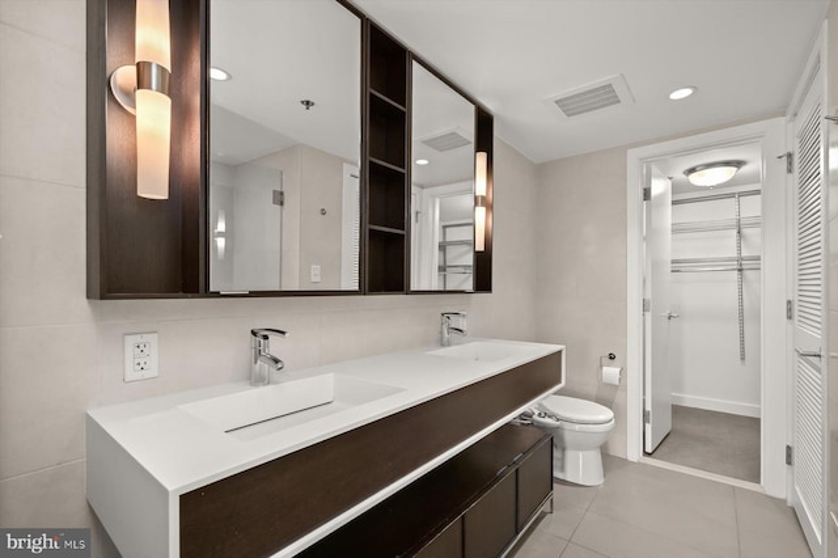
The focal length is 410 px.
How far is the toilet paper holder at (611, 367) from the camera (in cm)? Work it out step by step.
Edges: (610, 352), (610, 385)
Actual size: about 23.5 cm
Apparent size = 385 - 352 = 33 px
Distance from the camera = focal length * actual size / apparent size = 410 * 23.5 / 33 = 292.0 cm
